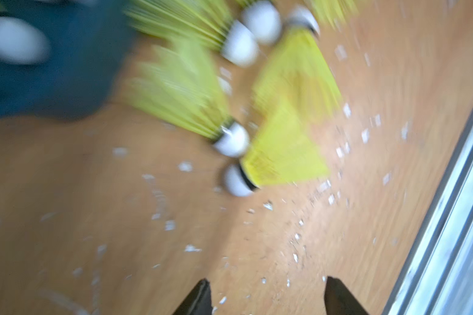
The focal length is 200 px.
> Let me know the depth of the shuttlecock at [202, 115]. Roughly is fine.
Approximately 144 millimetres.
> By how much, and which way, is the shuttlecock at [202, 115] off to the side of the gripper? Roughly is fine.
Best guess: 43 millimetres to the left.
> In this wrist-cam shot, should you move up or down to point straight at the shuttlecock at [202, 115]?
The gripper should go up.
